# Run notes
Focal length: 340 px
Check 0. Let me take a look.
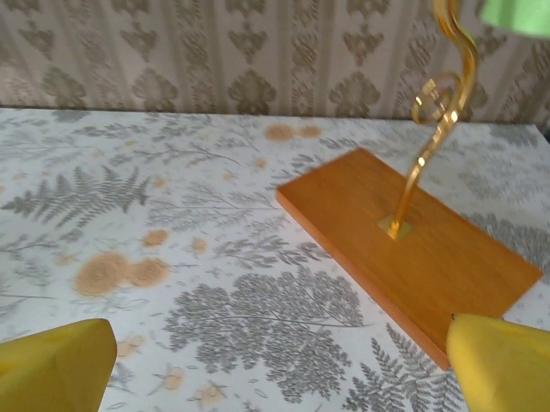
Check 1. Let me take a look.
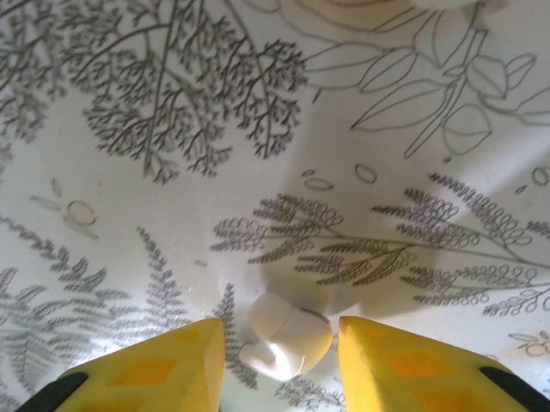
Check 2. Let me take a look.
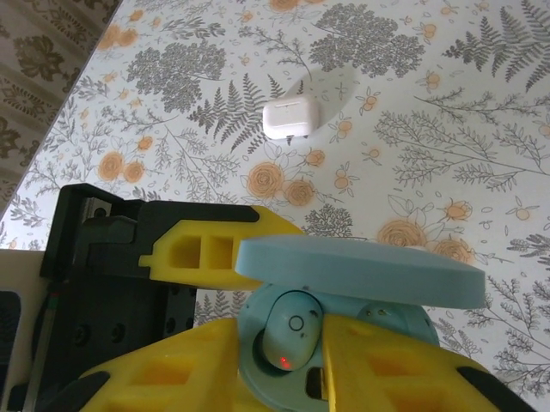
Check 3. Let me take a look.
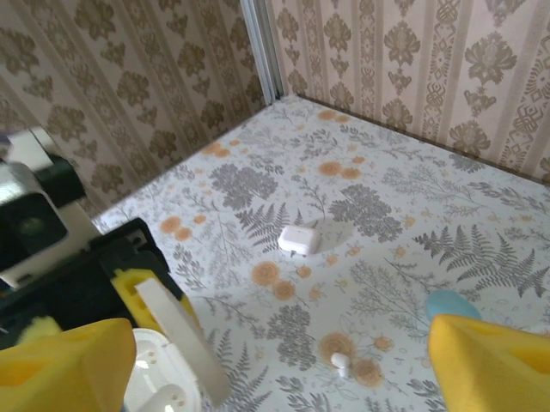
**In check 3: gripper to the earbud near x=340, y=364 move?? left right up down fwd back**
The displacement from the fingertips to the earbud near x=340, y=364 in the end-effector frame is 71 mm right, 245 mm down and 191 mm forward.

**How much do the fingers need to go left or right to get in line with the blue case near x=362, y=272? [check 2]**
Compared with the fingertips, the blue case near x=362, y=272 sits off to the side by 15 mm right.

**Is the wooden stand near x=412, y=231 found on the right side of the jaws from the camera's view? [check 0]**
Yes.

